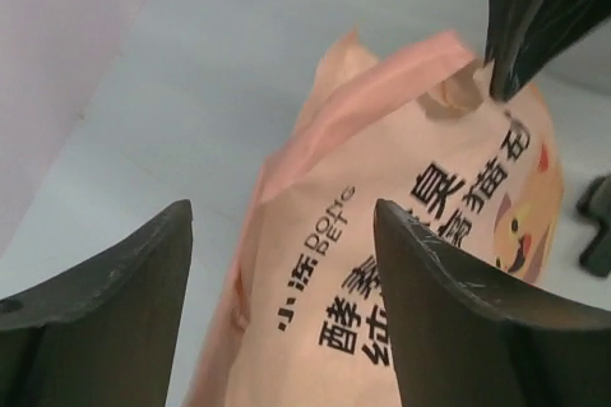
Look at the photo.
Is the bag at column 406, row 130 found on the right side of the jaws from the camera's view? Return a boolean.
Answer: True
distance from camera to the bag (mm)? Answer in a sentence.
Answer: It's 226 millimeters away.
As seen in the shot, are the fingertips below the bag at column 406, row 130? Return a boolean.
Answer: True.
